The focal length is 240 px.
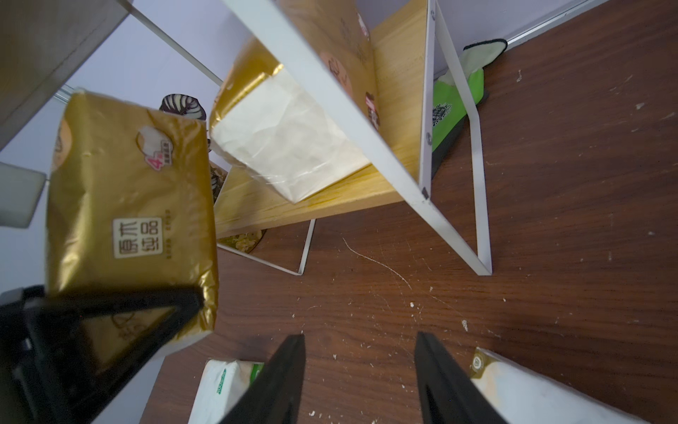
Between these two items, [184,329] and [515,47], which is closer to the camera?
[184,329]

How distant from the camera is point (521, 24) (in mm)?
339

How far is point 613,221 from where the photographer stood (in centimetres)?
19.6

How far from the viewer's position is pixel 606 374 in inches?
6.54

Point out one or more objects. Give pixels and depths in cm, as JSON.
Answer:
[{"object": "shelf", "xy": [330, 198], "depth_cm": 16.7}, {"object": "gold tissue pack", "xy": [128, 201], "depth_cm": 14.6}]

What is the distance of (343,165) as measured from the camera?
15.2 cm

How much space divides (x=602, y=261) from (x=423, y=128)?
0.611ft

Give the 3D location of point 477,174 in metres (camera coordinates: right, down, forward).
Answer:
(0.152, -0.043, 0.286)

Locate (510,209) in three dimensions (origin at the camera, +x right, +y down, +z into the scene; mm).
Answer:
(167, -4, 249)

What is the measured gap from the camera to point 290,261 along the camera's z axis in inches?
17.54

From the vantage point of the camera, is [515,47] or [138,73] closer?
[515,47]

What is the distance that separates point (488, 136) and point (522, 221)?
11.5 cm

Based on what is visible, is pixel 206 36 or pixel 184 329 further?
pixel 206 36

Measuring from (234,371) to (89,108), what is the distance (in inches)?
13.18

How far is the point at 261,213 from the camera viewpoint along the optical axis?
0.22 metres

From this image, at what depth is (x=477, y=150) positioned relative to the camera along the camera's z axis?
11.74 inches

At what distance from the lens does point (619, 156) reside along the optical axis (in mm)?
211

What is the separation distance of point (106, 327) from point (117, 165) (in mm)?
89
